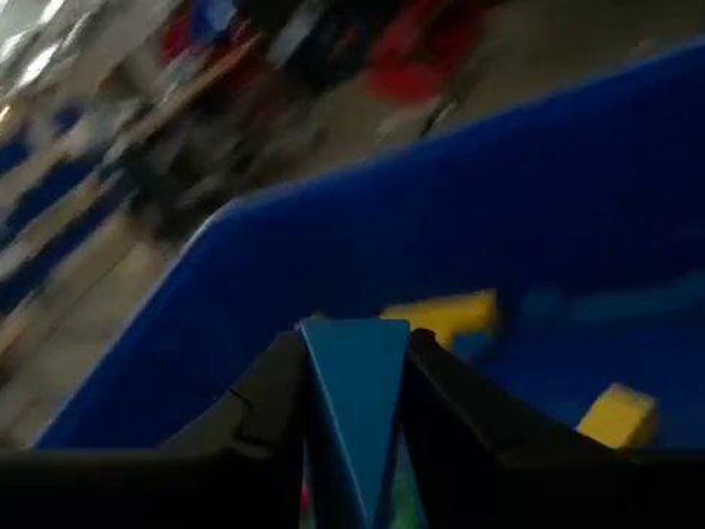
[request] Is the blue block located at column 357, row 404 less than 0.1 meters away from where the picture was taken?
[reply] yes
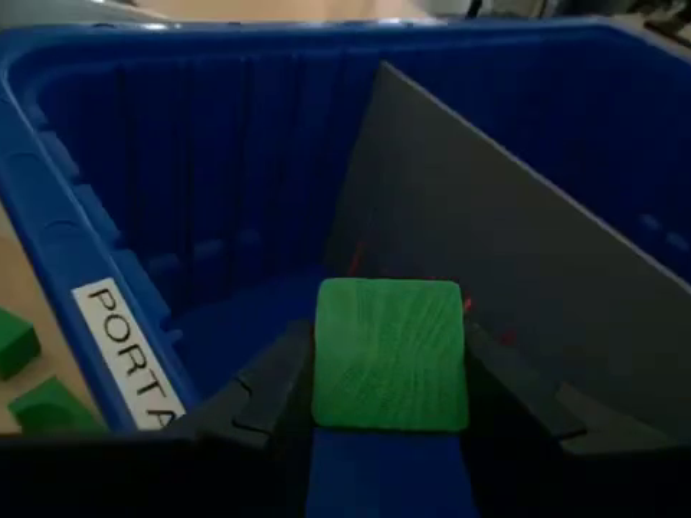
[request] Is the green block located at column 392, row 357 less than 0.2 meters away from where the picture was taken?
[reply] yes
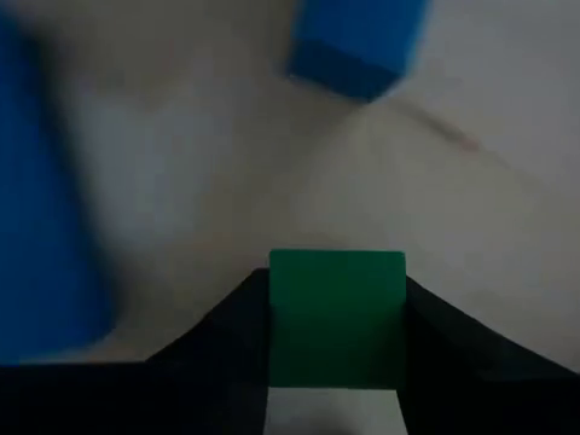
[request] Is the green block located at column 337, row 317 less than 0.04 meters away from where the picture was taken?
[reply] no
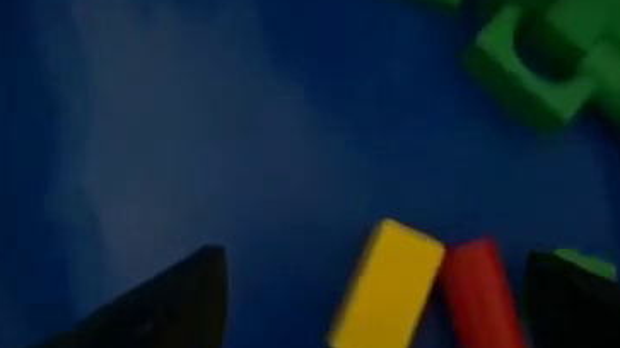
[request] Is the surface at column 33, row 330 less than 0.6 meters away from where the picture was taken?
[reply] yes
